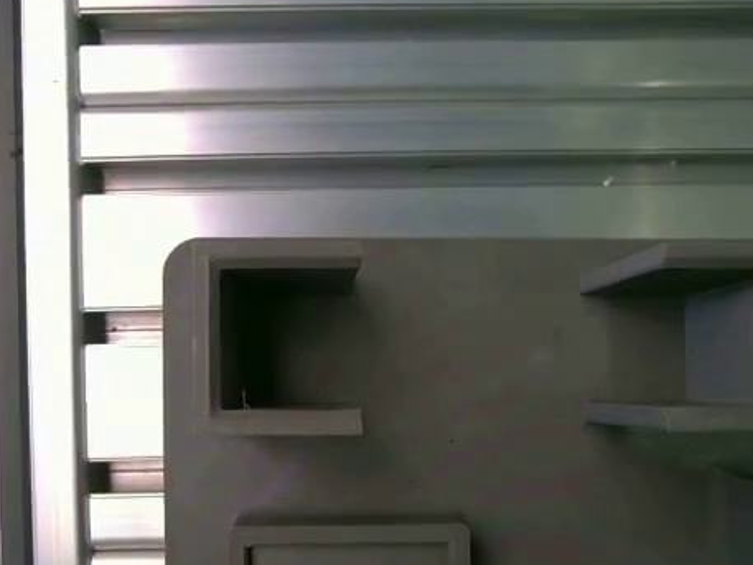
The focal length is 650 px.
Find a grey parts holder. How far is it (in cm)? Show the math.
Pixel: (750, 298)
Edge pixels: (703, 244), (703, 430)
Apparent span = 430 − 244 = 186 px
Real span ≈ 3.8 cm
Distance = focal length × real span ÷ apparent span = 650 × 3.8 ÷ 186 = 13.3 cm
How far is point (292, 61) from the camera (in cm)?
17.4
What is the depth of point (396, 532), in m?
0.158
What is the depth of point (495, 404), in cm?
16.8
